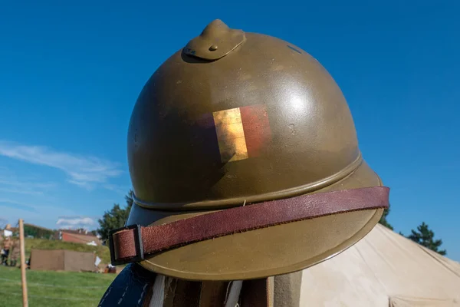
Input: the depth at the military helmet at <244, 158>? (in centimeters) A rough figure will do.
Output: 48 cm
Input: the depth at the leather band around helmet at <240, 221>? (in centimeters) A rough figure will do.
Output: 47 cm
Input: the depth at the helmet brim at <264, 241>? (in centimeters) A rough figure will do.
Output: 46 cm
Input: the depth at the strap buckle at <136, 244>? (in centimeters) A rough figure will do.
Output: 48 cm
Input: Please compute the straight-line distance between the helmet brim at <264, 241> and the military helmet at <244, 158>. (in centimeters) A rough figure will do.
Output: 7 cm
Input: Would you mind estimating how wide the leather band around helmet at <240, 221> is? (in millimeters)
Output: 18 mm
